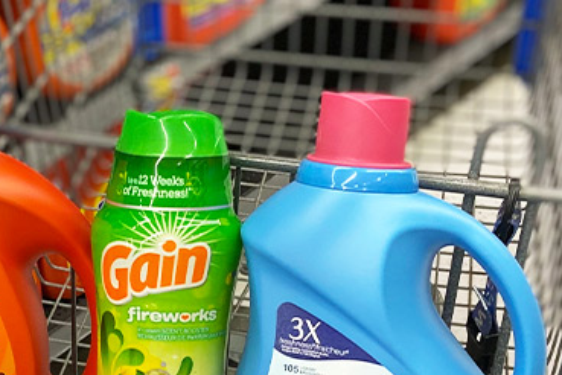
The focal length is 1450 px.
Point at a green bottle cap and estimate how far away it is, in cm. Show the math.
Position in the image: (172, 134)
Edge pixels: (121, 134), (224, 137)
Size in the image = sqrt((224 - 121)^2 + (137 - 134)^2) = 103 px
Actual size ≈ 5.8 cm
Depth = focal length * actual size / size in the image = 1450 * 5.8 / 103 = 81.7 cm
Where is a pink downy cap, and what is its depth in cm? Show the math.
Position in the image: (363, 130)
Edge pixels: (317, 130), (405, 131)
Size in the image = sqrt((405 - 317)^2 + (131 - 130)^2) = 88 px
Actual size ≈ 4.9 cm
Depth = focal length * actual size / size in the image = 1450 * 4.9 / 88 = 80.7 cm
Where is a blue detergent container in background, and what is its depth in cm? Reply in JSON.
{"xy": [376, 368], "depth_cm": 79.9}
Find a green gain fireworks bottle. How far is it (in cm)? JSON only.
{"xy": [163, 316], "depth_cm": 82.4}
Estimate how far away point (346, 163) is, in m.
0.808
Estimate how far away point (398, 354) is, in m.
0.794
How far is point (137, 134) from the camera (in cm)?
81.8
